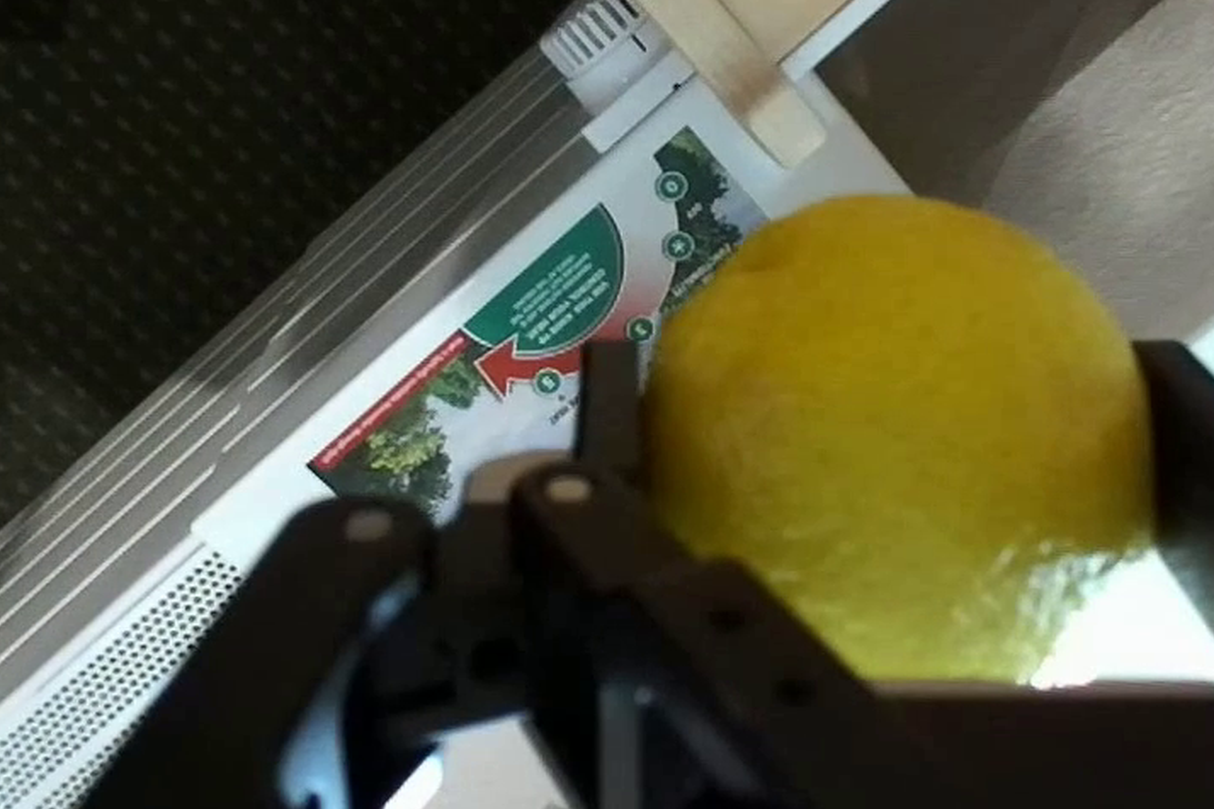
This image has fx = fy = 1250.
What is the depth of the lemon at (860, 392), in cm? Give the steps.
True span ~ 5.8 cm
Edges: (722, 267), (1083, 594)
Apparent span = sqrt((1083 - 722)**2 + (594 - 267)**2) = 487 px
Depth = focal length * true span / apparent span = 1250 * 5.8 / 487 = 14.9 cm
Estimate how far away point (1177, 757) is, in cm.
8.9
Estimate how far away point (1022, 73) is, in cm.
56.3
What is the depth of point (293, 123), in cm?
103.1
